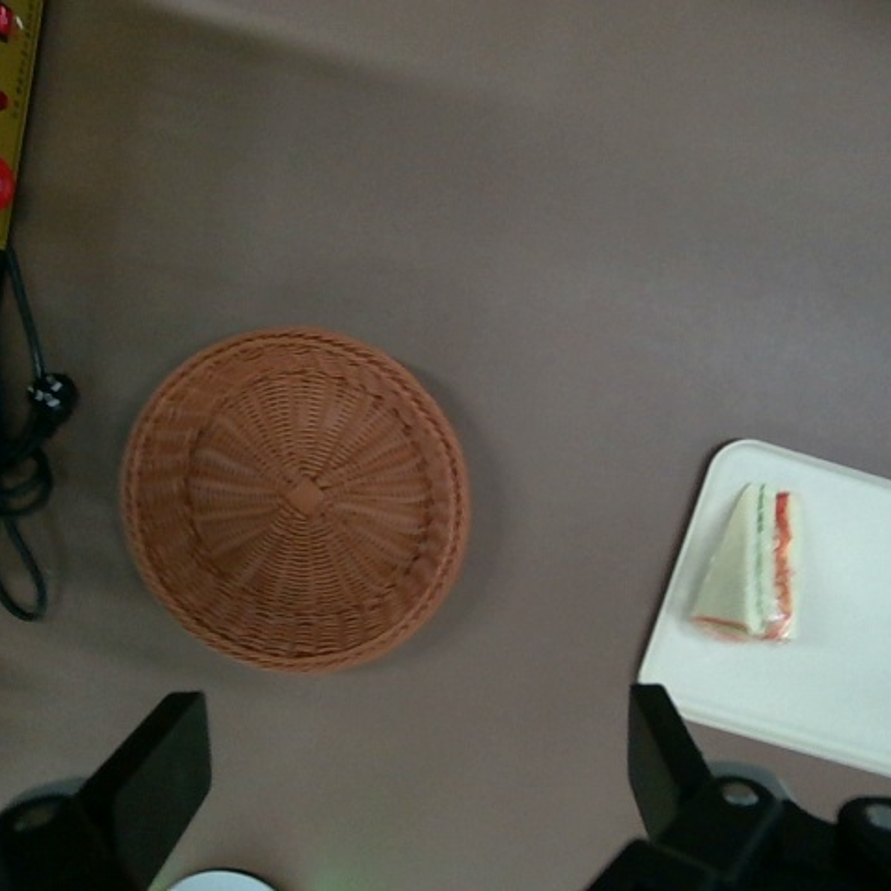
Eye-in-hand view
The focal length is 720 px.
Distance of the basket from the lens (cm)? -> 64.3 centimeters.
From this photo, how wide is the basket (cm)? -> 28.7 centimeters.
